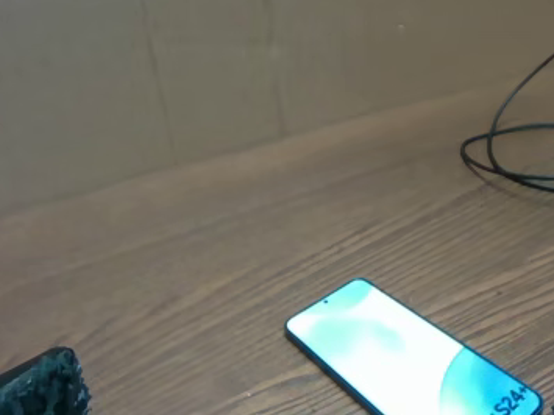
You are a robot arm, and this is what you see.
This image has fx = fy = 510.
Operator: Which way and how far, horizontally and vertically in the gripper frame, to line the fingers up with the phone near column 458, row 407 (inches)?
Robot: right: 2.8 in and down: 6.1 in
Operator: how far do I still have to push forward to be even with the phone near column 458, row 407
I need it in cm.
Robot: 12.9 cm
